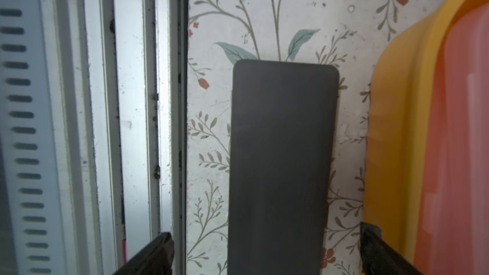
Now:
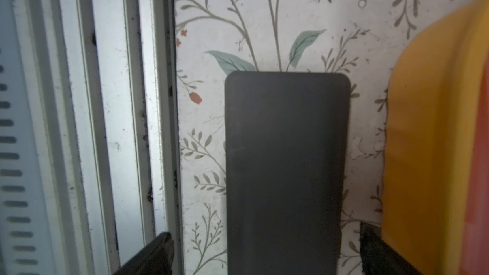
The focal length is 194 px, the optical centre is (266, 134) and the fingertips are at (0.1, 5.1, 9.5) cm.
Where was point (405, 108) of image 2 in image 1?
[384, 99]
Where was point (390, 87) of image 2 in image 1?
[373, 81]
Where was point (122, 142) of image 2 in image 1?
[134, 121]
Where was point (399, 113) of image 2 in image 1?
[379, 103]
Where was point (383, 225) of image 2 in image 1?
[364, 203]
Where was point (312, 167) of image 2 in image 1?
[304, 146]
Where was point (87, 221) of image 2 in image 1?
[97, 194]
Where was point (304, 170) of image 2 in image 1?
[298, 148]
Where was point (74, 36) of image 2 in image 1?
[95, 22]
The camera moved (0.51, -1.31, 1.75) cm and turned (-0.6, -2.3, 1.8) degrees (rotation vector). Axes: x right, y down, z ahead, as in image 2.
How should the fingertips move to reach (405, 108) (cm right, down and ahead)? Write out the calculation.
Match in image 1: (384, 99)
Lens distortion: small, but non-square pixels can throw off triangulation
Depth by eye ≈ 10.2 cm
Right of the camera = (x − centre x) × depth / focal length = (405 − 266) × 10.2 / 194 = 7.3 cm
Down from the camera = (y − centre y) × depth / focal length = (108 − 134) × 10.2 / 194 = -1.4 cm
Offset = (right, down, depth) − fingertips = (7.3, -1.4, 10.2) − (0.1, 5.1, 9.5) = (7.2, -6.5, 0.7) cm
Would the fingertips close on that exact spot? no
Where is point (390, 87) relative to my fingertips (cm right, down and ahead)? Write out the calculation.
Match in image 1: (373, 81)
Lens distortion: small
With the camera's turn undone = (373, 81) rotated by (0.6, 2.3, -1.8) degrees = (382, 74)
Disparity in y = 74 − 87 = -13 px
Pixels from centre = 74 − 134 = -60 px
Depth = (focal length × move down − pixels from centre × move ahead) / disparity = (194 × (-1.31) − (-60) × 1.75) / (-13) = (-254.14 − (-105)) / (-13) = -149.14 / (-13) = 11.5 cm
Right of the camera ≈ 7.4 cm
Down from the camera ≈ -2.6 cm
Offset = (right, down, depth) − fingertips = (7.4, -2.6, 11.5) − (0.1, 5.1, 9.5) = (7.3, -7.7, 2.0) cm
Would the fingertips close on that exact spot? no
